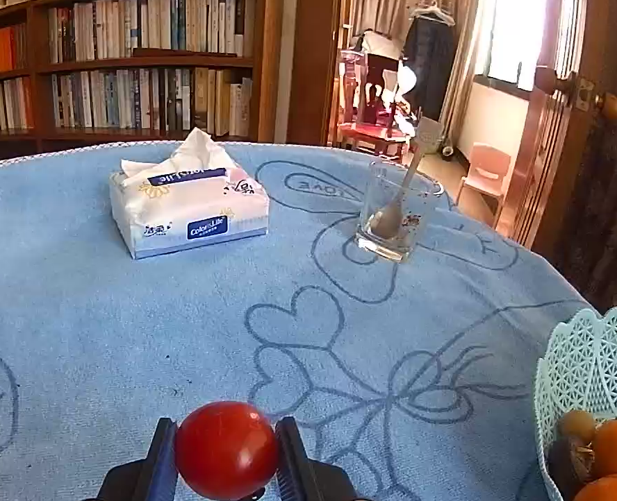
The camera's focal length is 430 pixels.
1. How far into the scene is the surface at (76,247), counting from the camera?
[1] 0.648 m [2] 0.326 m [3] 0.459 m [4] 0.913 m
[2]
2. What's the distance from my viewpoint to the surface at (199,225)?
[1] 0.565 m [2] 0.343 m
[2]
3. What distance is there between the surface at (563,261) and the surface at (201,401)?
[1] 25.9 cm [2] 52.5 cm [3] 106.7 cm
[3]
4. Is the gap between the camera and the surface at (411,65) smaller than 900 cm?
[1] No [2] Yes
[2]
